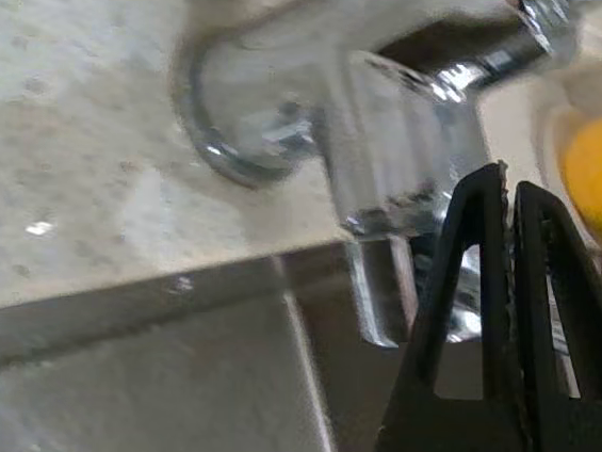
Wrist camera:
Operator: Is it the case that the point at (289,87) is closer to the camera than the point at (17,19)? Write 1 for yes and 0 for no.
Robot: 0
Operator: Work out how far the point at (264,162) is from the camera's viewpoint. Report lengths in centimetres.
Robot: Looking through the camera, the point at (264,162) is about 24.1cm away.
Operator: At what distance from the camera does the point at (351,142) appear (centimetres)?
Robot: The distance from the camera to the point at (351,142) comes out to 20.7cm.
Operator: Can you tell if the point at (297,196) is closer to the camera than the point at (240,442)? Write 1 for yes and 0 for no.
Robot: 1
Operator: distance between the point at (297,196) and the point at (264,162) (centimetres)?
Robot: Going straight from the point at (297,196) to the point at (264,162) covers 2.2cm.
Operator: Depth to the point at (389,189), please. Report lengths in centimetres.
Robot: The point at (389,189) has a depth from the camera of 20.1cm.
